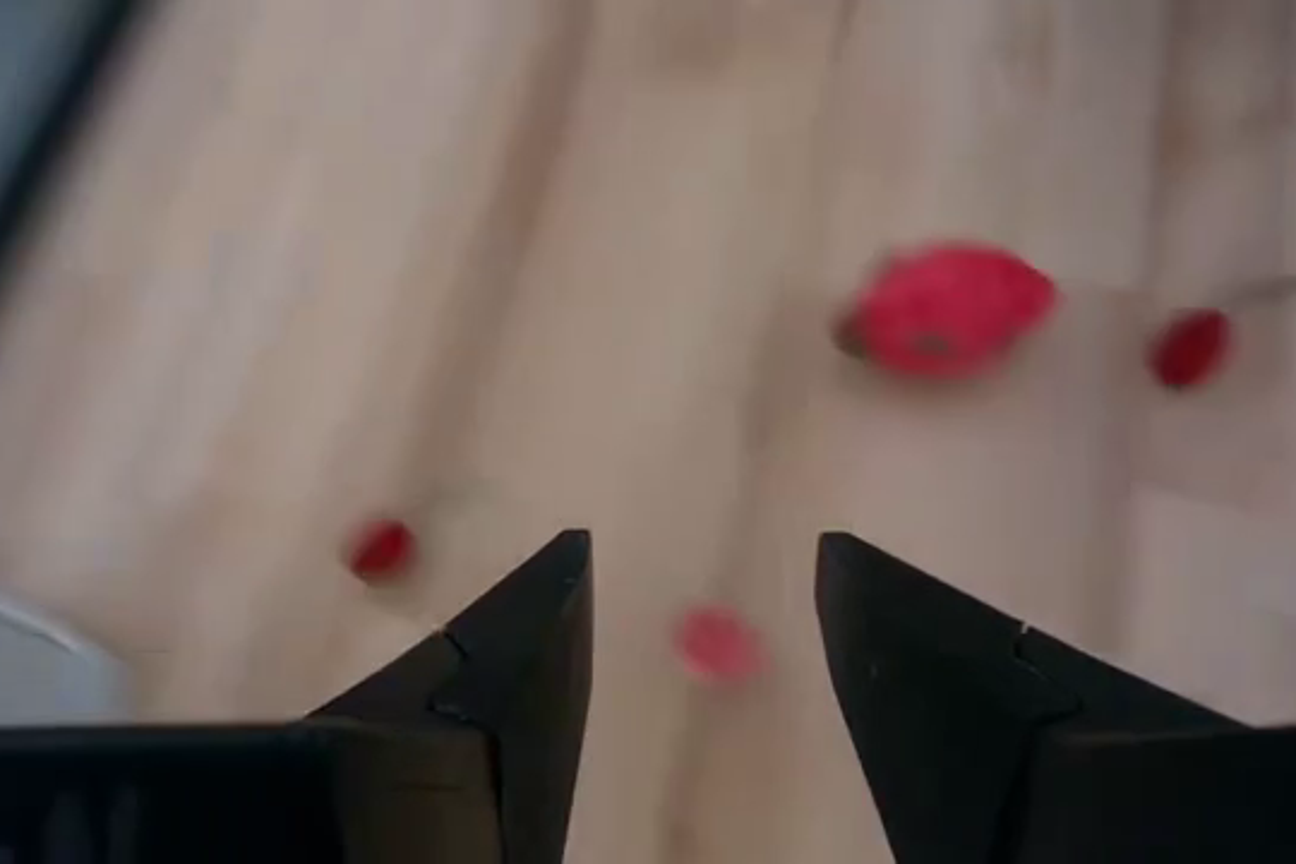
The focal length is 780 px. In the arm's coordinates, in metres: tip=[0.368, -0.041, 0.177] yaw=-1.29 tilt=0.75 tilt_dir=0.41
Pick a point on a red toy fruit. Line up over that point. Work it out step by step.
Red toy fruit: at (958, 298)
Where the gripper would land: (728, 690)
Offset right in the picture ≈ 0.083 m
Offset up in the picture ≈ 0.120 m
Picture right, in the arm's axes = (cos(yaw), sin(yaw)) = (cos(-1.29), sin(-1.29)) = (0.277, -0.961)
Picture up, in the arm's axes = (-sin(yaw), cos(yaw)) = (0.961, 0.277)
Move = offset right × picture right + offset up × picture up = 0.083 × (0.277, -0.961) + 0.120 × (0.961, 0.277) = (0.138, -0.047) m
New position = tip + move = (0.368, -0.041) + (0.138, -0.047) = (0.506, -0.088) m
Distance to move = √(0.138² + (-0.047)²) = 0.146 m
Lined up before moving (within 0.02 m)? 0.146 ≥ 0.02, so no
